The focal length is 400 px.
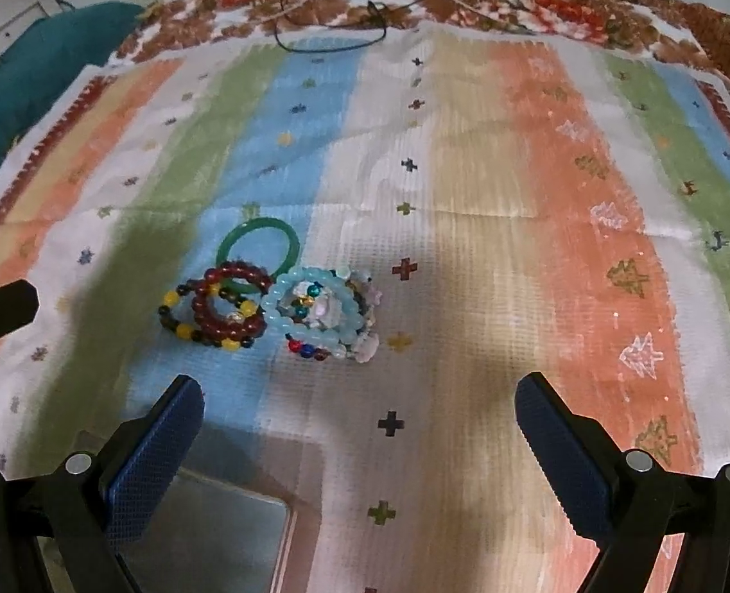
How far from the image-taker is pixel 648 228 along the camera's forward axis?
0.297 meters

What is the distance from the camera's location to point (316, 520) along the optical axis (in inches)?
8.26

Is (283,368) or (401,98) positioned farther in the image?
(401,98)

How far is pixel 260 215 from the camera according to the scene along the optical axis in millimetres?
342

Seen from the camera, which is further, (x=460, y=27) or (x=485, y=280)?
(x=460, y=27)

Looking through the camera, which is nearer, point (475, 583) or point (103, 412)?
point (475, 583)

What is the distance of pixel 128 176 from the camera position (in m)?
0.402

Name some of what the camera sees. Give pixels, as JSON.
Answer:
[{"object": "bracelets", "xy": [271, 307]}]

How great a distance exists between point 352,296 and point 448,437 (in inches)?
4.51

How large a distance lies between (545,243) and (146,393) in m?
0.334

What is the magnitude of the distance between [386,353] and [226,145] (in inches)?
12.15

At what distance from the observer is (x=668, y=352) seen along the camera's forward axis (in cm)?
23.7

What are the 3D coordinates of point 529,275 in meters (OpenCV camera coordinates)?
(0.125, -0.015, 0.282)

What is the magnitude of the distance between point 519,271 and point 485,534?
189 mm

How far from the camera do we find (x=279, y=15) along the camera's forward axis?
0.606m

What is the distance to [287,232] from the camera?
32.7 centimetres

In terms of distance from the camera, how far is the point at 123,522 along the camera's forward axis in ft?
0.201

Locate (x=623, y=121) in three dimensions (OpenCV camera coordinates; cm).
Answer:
(32.8, -21.6, 38.5)
